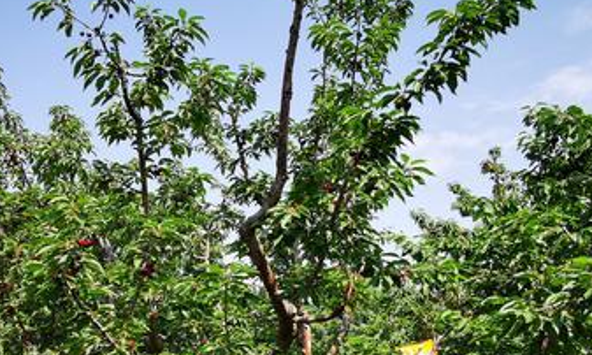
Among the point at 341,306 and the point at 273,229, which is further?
the point at 341,306

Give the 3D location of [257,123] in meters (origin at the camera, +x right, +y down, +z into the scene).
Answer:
(-0.67, -0.89, 9.13)

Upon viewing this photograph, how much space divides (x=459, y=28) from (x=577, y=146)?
243cm

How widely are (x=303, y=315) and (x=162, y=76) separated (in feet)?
11.6

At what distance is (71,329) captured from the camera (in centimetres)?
673

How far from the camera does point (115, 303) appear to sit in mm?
6284

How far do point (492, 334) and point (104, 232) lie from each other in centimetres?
454

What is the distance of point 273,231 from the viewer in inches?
217

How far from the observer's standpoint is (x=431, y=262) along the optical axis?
6968 millimetres

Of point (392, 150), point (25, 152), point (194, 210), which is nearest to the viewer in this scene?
point (392, 150)

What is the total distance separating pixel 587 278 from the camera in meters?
4.31

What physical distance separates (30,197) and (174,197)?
7.02 ft

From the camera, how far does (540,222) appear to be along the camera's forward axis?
5904 mm

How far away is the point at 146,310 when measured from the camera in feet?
22.0

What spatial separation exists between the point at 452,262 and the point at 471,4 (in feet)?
10.3

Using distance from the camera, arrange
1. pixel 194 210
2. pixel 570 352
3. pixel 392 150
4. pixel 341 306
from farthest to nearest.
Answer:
1. pixel 194 210
2. pixel 341 306
3. pixel 392 150
4. pixel 570 352

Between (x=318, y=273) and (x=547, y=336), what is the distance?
8.00 ft

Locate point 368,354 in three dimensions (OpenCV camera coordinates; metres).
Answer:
(0.87, 2.22, 7.28)

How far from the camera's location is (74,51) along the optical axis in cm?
650

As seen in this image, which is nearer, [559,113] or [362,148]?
[362,148]

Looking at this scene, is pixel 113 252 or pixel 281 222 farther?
pixel 113 252

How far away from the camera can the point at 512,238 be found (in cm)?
612

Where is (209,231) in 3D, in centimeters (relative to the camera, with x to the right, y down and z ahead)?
(-157, 94, 987)
